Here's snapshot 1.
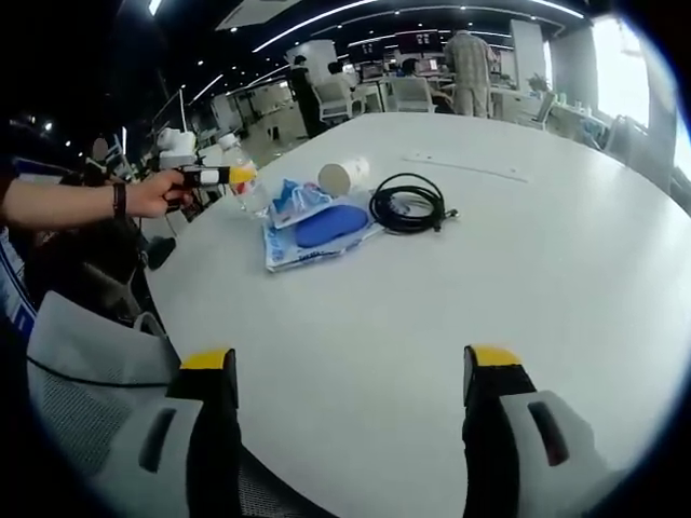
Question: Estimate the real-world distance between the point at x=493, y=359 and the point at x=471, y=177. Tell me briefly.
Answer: Roughly 0.394 m in a straight line.

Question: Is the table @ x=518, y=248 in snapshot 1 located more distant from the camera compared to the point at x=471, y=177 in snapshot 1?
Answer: no

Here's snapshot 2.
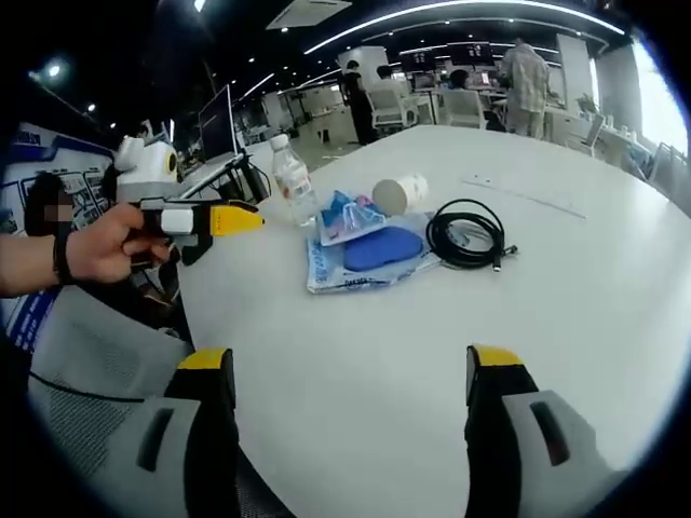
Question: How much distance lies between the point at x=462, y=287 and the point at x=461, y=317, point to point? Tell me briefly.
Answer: Estimated: 0.041 m.

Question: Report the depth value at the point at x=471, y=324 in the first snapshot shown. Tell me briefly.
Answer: Its depth is about 0.189 m.

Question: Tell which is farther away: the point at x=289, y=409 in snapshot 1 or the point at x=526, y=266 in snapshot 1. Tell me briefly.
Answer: The point at x=526, y=266 in snapshot 1 is the farther one.

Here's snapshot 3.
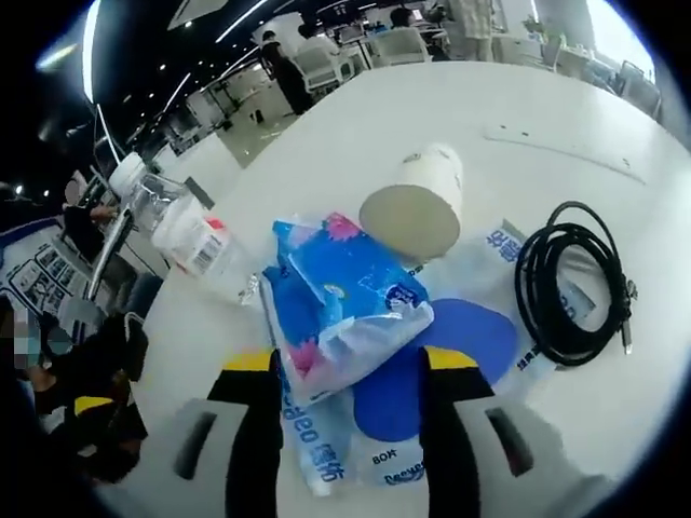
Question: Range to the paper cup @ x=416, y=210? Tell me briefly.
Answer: The depth is 0.133 m.

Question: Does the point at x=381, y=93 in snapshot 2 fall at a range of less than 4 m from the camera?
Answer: yes

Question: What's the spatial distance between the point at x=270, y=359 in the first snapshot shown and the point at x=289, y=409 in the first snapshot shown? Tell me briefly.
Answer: Estimated: 0.059 m.

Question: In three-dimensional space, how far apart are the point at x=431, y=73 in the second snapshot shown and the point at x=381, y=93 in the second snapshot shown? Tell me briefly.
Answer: Roughly 1.030 m in a straight line.

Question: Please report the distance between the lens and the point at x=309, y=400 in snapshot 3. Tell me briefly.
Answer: It's roughly 0.117 m from the lens.

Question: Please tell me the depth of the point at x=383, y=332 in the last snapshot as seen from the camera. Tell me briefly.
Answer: Roughly 0.106 m.

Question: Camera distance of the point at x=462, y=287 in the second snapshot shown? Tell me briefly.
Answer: It's 0.233 m away.

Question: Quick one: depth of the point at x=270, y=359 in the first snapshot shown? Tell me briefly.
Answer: About 0.207 m from the camera.

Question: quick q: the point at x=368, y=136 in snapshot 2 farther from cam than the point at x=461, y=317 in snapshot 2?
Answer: yes

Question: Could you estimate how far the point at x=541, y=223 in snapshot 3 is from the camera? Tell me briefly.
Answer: 0.141 m.

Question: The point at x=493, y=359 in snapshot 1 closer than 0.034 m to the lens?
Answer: no

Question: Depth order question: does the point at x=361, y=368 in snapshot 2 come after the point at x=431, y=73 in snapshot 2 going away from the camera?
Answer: no

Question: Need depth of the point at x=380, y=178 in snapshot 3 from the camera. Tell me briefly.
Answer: Roughly 0.243 m from the viewpoint.

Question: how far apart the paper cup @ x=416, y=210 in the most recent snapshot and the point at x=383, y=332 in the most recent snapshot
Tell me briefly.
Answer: It comes to 0.074 m.

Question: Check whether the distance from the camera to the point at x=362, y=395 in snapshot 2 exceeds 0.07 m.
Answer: yes

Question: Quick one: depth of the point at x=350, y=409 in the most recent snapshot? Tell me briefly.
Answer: 0.117 m or so.

